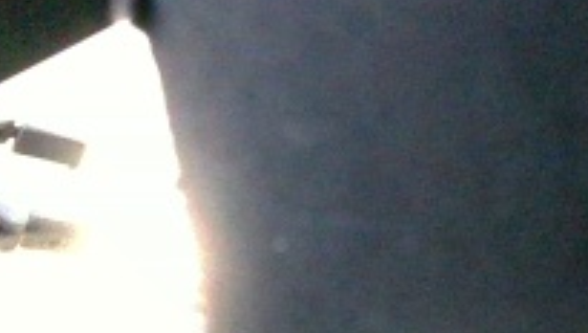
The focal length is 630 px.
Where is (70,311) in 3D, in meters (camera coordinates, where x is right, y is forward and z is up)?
(-0.109, 0.337, -0.072)

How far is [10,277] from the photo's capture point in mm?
367

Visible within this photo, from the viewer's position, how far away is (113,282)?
0.34m

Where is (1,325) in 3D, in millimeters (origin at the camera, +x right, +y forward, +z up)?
(-142, 340, -79)

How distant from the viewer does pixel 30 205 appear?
41.1 cm

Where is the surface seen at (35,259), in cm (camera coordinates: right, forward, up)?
(-13.9, 37.4, -5.1)

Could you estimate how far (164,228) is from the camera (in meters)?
0.37

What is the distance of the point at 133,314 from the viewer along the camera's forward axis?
32.5 cm

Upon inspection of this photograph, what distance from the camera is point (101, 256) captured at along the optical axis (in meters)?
0.36

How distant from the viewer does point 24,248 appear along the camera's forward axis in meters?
0.38

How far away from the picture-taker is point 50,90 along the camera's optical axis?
52.7 cm

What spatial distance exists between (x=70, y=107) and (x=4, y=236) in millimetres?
149

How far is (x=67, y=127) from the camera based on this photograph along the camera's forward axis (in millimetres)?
478
